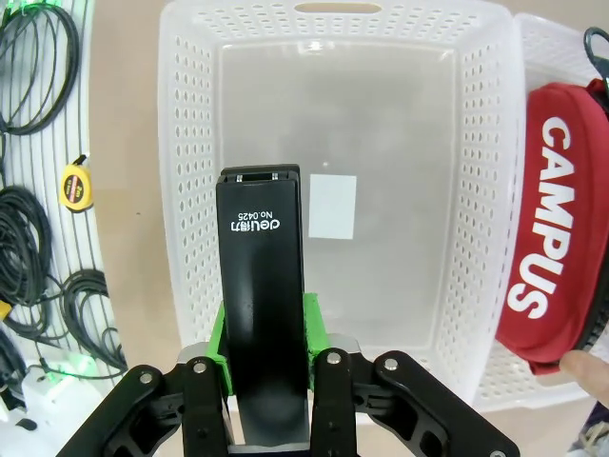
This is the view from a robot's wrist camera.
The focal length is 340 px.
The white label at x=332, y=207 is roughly 3 cm across.
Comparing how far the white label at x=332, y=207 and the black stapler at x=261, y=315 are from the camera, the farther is the white label.
